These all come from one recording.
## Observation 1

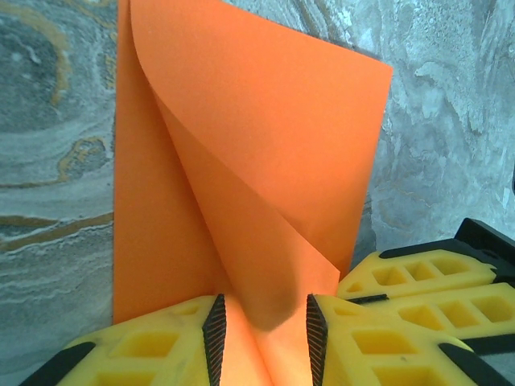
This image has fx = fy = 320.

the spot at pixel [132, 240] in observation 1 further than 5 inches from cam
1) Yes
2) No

2)

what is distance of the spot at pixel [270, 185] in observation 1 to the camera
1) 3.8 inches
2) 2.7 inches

1)

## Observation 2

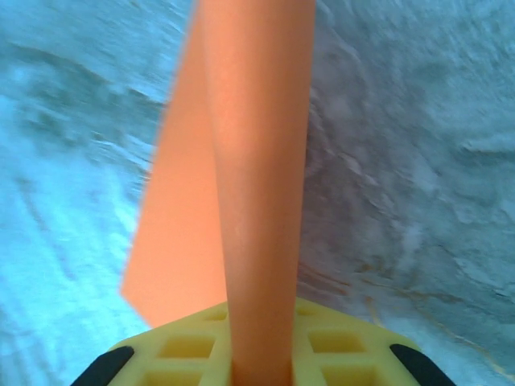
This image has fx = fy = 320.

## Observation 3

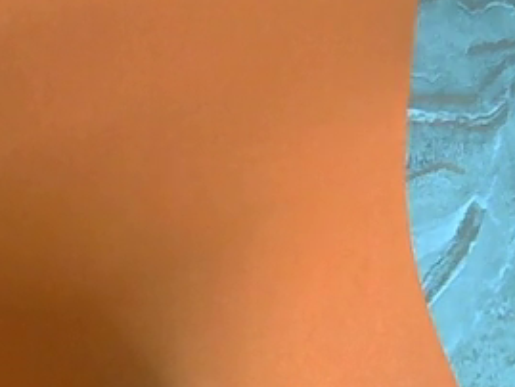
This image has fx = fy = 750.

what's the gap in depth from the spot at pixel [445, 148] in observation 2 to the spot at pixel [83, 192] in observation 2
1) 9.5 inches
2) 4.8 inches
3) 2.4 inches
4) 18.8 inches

2)

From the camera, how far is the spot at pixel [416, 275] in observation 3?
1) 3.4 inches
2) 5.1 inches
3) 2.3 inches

2)

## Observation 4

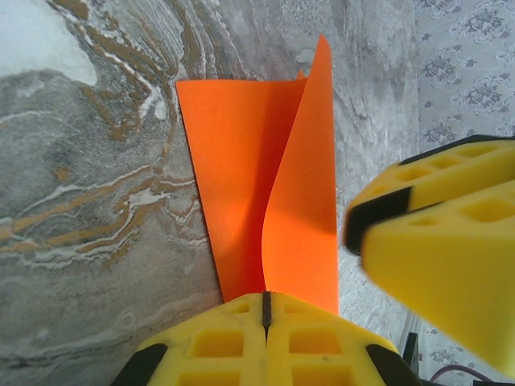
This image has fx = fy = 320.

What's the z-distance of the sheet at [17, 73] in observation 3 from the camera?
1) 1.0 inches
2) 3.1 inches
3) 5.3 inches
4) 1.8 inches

2)

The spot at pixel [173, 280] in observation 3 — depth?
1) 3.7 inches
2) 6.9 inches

1)

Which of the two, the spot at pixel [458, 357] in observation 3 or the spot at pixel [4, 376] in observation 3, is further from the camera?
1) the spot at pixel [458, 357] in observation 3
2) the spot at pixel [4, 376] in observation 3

1)

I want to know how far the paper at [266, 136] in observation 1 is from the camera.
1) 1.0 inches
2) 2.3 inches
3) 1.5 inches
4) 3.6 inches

4)

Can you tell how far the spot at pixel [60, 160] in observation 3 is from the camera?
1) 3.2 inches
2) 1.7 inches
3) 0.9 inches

1)

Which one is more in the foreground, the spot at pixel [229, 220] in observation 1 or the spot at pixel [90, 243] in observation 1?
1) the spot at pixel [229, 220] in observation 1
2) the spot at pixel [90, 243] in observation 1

2)

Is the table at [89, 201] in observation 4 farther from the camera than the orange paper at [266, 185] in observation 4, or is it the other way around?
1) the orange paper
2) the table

1)

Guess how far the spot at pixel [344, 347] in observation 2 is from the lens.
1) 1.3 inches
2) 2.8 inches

2)

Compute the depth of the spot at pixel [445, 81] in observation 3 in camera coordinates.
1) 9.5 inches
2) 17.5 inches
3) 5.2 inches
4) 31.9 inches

3)

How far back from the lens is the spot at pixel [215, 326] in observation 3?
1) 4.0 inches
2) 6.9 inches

1)

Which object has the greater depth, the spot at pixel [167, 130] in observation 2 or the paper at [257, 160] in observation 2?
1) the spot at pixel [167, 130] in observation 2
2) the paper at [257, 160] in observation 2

1)

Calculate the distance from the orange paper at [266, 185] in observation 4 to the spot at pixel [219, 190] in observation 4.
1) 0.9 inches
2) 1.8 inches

1)

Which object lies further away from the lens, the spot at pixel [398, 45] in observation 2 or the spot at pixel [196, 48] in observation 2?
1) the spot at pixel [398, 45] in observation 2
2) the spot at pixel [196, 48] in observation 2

2)

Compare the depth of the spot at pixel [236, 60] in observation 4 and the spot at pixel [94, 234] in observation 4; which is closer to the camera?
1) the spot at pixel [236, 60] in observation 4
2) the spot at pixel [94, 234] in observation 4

2)

